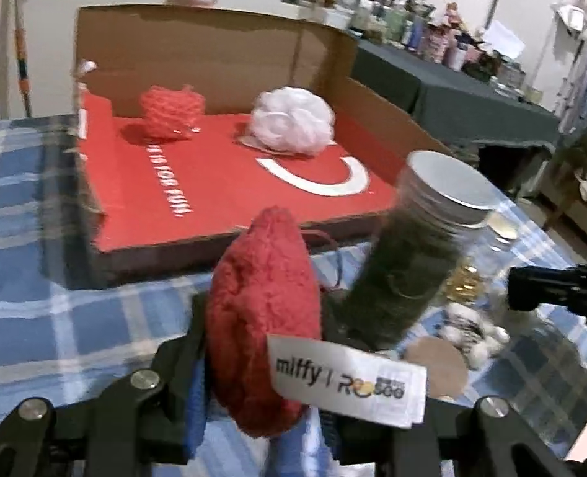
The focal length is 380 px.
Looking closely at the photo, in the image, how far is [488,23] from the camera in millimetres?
1755

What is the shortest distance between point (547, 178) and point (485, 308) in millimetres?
2763

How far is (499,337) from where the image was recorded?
0.880ft

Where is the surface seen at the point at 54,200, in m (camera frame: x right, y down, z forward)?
(-0.198, -0.029, 0.270)

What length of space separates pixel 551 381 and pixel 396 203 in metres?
0.231

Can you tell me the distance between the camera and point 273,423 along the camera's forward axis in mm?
83

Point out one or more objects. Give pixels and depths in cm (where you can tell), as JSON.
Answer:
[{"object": "red mesh puff", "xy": [172, 111]}, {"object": "red floor", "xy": [224, 186], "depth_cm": 34.7}, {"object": "white puff", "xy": [292, 121], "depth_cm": 40.3}, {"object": "red plush toy", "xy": [264, 322], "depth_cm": 8.4}]

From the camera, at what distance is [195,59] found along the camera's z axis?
15.96 inches

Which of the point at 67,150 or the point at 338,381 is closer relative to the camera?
the point at 338,381

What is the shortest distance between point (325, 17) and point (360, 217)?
4.148ft

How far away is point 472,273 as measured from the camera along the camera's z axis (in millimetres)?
295

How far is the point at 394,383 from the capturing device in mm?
68

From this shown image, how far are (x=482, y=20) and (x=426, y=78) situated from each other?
132.4 centimetres

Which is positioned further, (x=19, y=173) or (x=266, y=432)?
(x=19, y=173)

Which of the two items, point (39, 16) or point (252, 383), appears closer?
point (252, 383)

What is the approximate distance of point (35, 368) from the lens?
170 millimetres

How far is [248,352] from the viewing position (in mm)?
82

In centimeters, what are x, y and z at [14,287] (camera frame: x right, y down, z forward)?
(-18.3, 3.6, 20.1)
